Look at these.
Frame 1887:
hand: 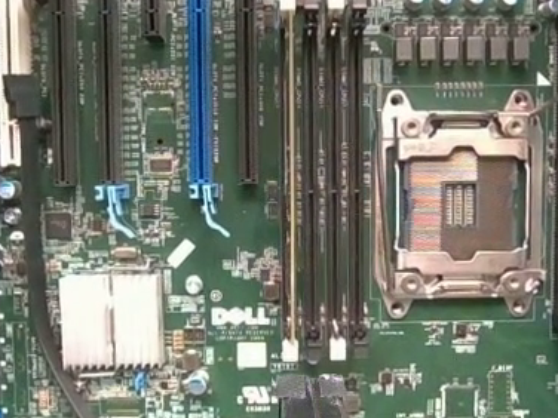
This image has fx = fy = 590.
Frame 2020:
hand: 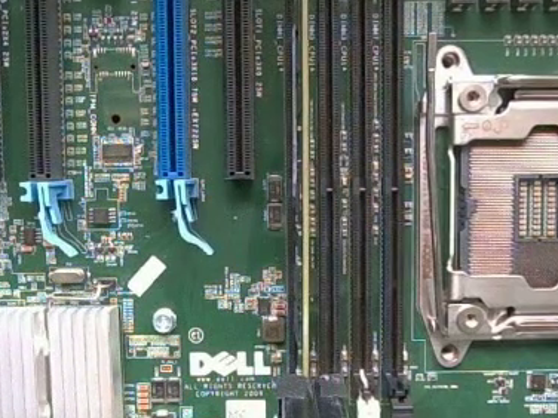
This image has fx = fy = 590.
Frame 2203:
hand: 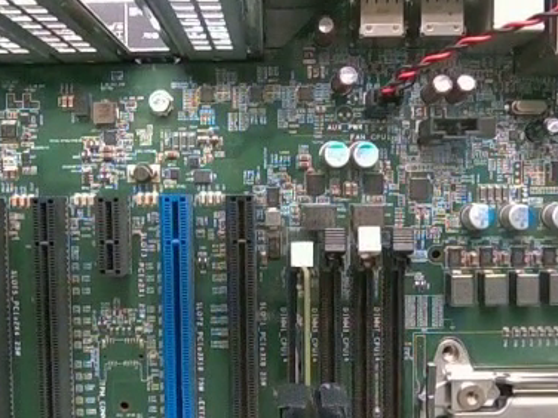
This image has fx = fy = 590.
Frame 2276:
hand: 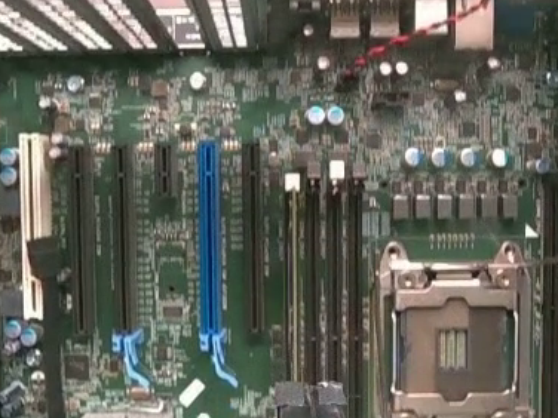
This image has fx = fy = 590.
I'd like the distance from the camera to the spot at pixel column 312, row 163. 10.4 inches
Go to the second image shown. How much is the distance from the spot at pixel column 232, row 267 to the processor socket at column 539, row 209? 4.0 inches
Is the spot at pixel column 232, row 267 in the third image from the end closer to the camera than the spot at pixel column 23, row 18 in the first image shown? yep
